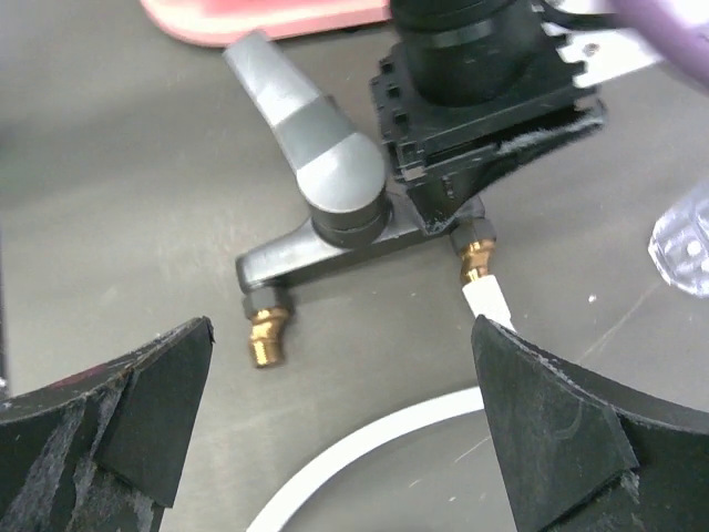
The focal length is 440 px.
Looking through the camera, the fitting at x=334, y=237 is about 27.0 cm away.
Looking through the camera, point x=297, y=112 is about 23.6 cm away.
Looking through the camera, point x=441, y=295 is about 31.1 cm away.
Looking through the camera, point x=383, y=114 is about 21.3 cm away.
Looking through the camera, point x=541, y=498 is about 9.7 cm away.
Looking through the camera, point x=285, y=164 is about 35.0 cm away.
